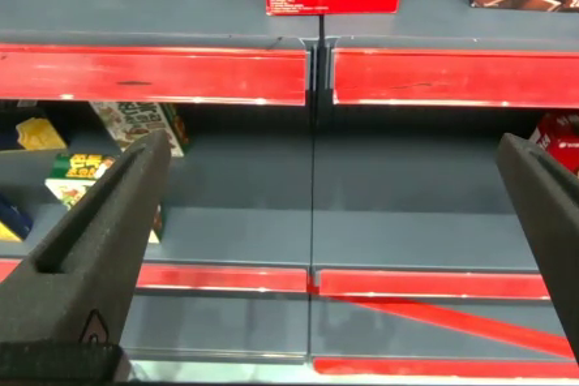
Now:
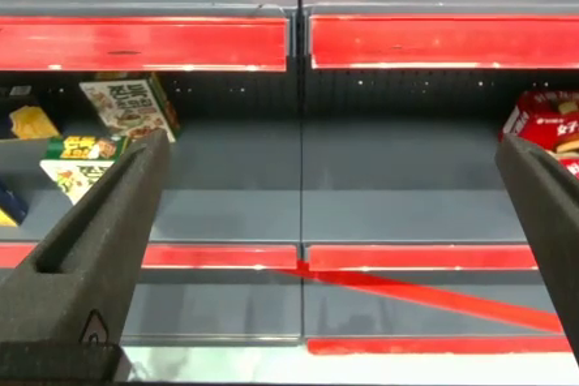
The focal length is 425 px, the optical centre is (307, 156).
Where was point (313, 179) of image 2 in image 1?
[324, 198]
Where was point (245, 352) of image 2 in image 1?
[249, 369]
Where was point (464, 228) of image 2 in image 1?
[481, 257]
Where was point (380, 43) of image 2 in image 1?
[406, 78]
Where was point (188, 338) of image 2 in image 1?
[190, 353]
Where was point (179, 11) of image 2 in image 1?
[193, 41]
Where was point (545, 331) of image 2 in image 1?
[558, 357]
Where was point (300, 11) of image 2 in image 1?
[322, 42]
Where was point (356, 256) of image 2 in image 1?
[368, 281]
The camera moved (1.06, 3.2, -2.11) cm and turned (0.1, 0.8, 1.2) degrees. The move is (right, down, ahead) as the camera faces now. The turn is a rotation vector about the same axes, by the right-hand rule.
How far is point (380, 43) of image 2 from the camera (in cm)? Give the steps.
Match in image 1: (406, 78)
Lens distortion: small
Without the rotation = (406, 78) rotated by (-0.1, -0.8, -1.2) degrees = (398, 77)
Shift in y = 77 - 43 = 34 px
Pixels from centre = 77 - 156 = -79 px
Depth = (focal length · move down - pixels from centre · move ahead) / shift = (425 · 3.2 - (-79) · (-2.11)) / 34 = (1360 - 166.69) / 34 = 1193.31 / 34 = 35.1 cm
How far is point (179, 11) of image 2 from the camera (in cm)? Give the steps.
Match in image 1: (193, 41)
Lens distortion: small
Without the rotation = (193, 41) rotated by (-0.1, -0.8, -1.2) degrees = (184, 44)
Shift in y = 44 - 11 = 33 px
Pixels from centre = 44 - 156 = -112 px
Depth = (focal length · move down - pixels from centre · move ahead) / shift = (425 · 3.2 - (-112) · (-2.11)) / 33 = (1360 - 236.32) / 33 = 1123.68 / 33 = 34.1 cm
